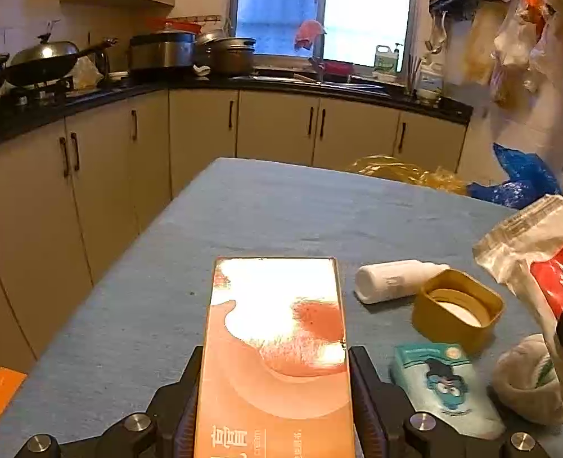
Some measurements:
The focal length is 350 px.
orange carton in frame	yep
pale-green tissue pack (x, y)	(444, 390)
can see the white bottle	yep
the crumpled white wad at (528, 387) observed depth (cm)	15.7
